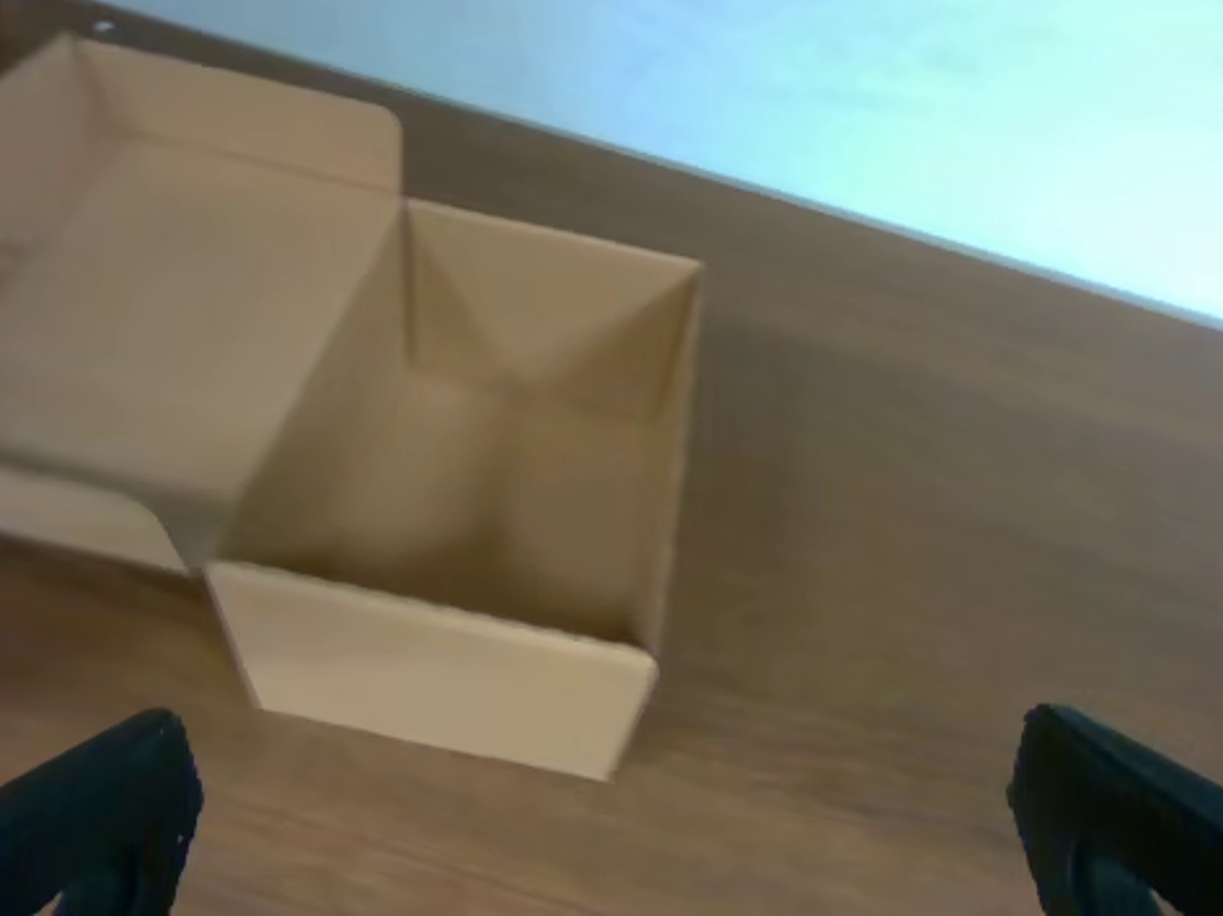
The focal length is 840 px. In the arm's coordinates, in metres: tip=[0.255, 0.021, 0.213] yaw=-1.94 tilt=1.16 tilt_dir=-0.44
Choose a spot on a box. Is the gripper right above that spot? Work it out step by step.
Box: pixel (177, 358)
Spot straight below the gripper: below the image
Offset right in the image ≈ -0.129 m
Offset up in the image ≈ 0.169 m
Image right, in the arm's axes = (cos(yaw), sin(yaw)) = (cos(-1.94), sin(-1.94)) = (-0.361, -0.933)
Image up, in the arm's axes = (-sin(yaw), cos(yaw)) = (0.933, -0.361)
Move = offset right × image right + offset up × image up = -0.129 × (-0.361, -0.933) + 0.169 × (0.933, -0.361) = (0.204, 0.059) m
New position = tip + move = (0.255, 0.021) + (0.204, 0.059) = (0.459, 0.080) m
Distance to move = √(0.204² + 0.059²) = 0.212 m
Lined up (within 0.02 m)? 0.212 ≥ 0.02, so no
